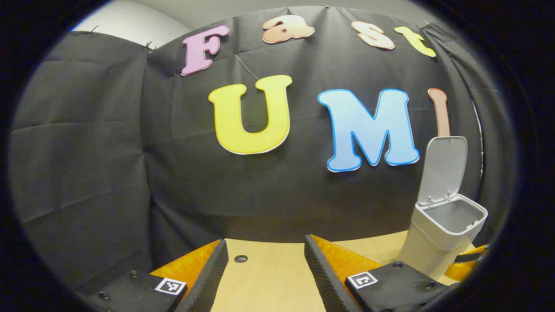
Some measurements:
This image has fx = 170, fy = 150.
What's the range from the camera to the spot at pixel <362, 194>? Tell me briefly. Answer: That's 0.627m.
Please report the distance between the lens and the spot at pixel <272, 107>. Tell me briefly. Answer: Looks like 0.662m.
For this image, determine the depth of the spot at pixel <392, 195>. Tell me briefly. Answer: 0.605m, roughly.
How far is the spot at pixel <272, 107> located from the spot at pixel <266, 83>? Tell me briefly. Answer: 0.130m or so.
